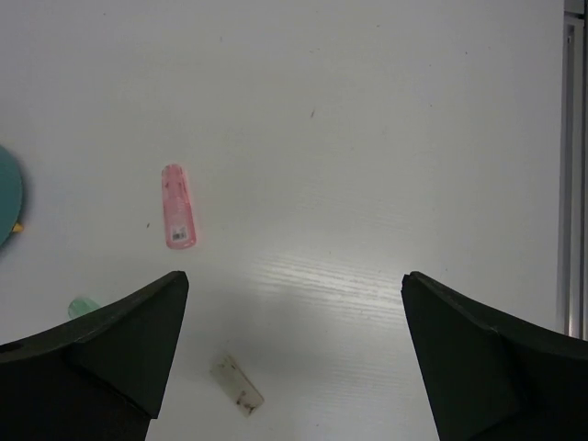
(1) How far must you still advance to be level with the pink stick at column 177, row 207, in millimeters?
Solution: 162 mm along the approach axis.
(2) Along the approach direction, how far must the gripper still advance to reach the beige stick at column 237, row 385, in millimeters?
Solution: Estimated 21 mm.
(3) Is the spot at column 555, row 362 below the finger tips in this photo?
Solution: Yes.
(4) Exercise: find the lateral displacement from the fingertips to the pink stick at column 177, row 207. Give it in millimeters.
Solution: It's 115 mm to the left.
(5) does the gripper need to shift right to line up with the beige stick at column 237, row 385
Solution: No
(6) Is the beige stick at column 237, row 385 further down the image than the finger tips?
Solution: Yes.
